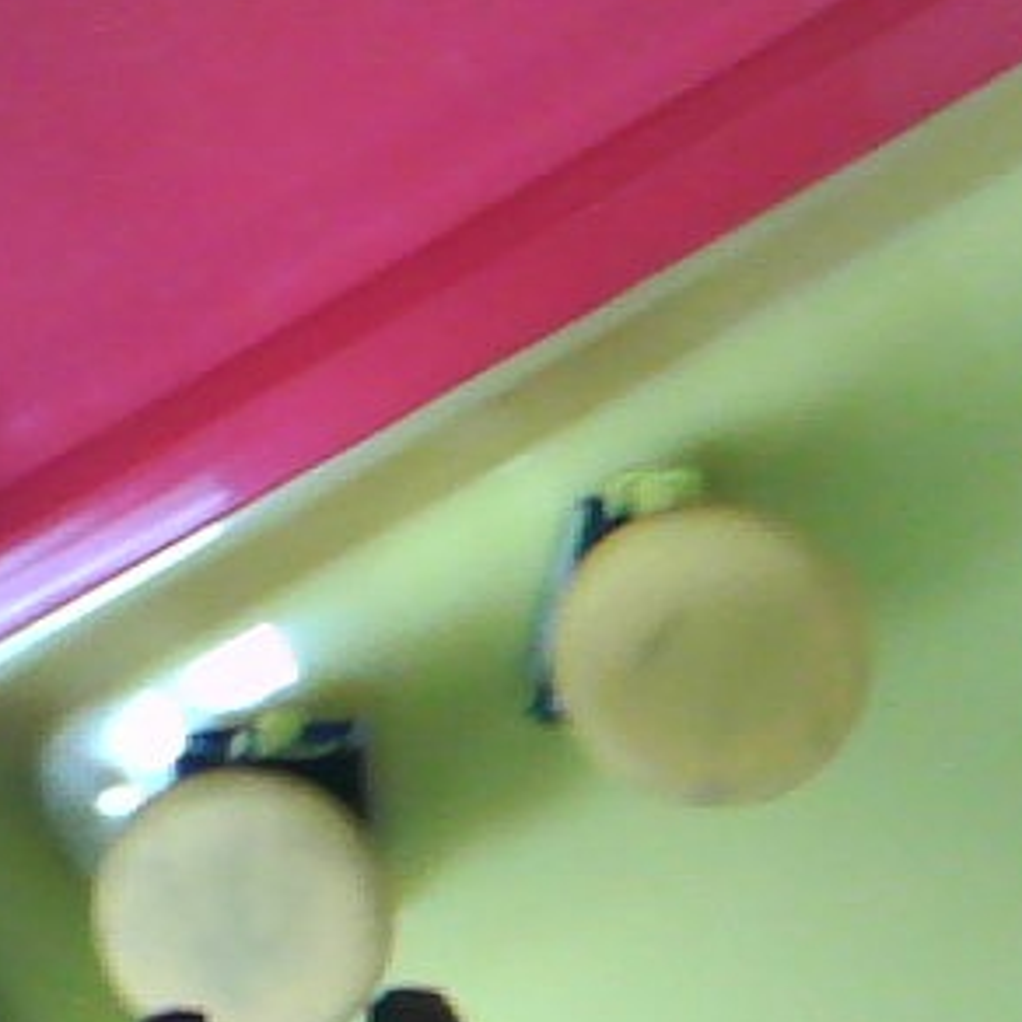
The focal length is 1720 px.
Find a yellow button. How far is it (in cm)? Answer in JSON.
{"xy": [705, 628], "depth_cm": 20.9}
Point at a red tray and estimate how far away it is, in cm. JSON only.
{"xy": [15, 215], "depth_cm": 28.7}
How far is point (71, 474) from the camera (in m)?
0.275
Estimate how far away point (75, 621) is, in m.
0.263
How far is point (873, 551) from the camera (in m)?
0.281
